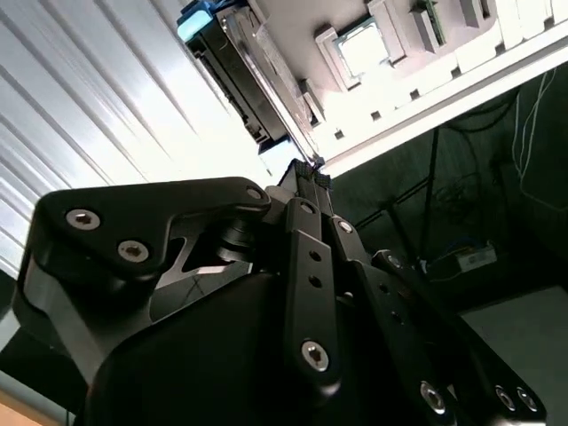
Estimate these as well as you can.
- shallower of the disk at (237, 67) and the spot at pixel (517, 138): the disk at (237, 67)
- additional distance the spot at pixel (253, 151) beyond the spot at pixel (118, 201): 28cm
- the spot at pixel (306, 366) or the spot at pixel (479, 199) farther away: the spot at pixel (479, 199)
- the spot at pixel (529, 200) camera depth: 134cm
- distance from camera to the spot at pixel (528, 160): 125cm
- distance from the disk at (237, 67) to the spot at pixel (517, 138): 135cm
